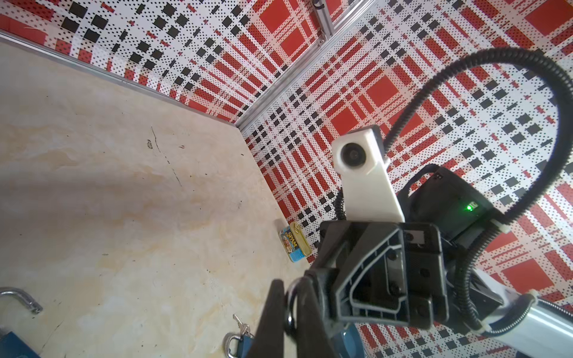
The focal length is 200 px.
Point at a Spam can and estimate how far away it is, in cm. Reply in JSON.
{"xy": [295, 244], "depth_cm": 58.4}
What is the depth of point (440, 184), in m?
0.209
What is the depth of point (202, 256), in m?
0.368
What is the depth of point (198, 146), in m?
0.532
